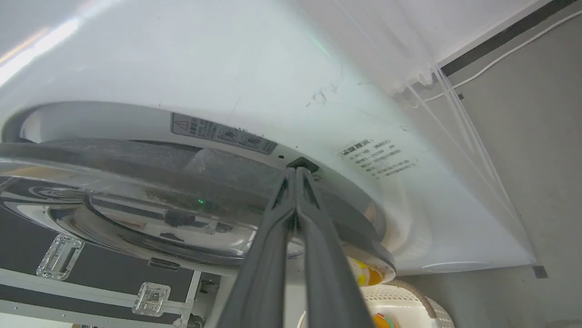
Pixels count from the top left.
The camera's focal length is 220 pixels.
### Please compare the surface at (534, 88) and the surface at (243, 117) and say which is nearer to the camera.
That would be the surface at (243, 117).

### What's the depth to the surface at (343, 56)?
Roughly 97 millimetres from the viewpoint.

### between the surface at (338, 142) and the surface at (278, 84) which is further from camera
The surface at (338, 142) is further.

